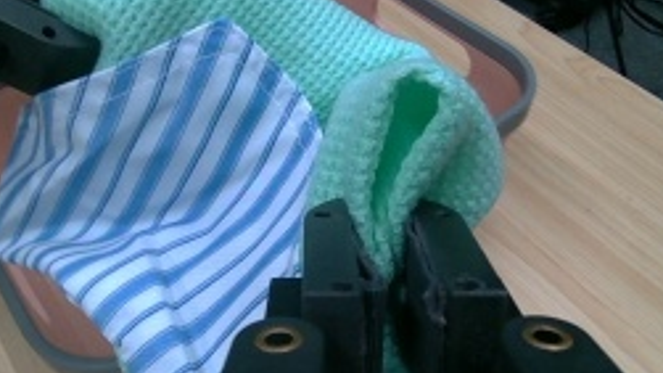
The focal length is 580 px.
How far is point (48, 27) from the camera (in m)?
0.130
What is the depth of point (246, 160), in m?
0.134
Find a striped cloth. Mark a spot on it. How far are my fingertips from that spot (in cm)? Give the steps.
Where the fingertips would meet: pixel (374, 239), depth: about 11.2 cm
Striped cloth: pixel (149, 205), depth: about 13.5 cm
Forward = object depth - fingertip depth = 13.5 - 11.2 = 2.3 cm
Right of the fingertips: about -5.1 cm
Down from the fingertips: about -0.7 cm
Total distance = sqrt(forward^2 + right^2 + down^2) = sqrt(2.3^2 + (-5.1)^2 + (-0.7)^2) = 5.6 cm
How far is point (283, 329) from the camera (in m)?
0.069
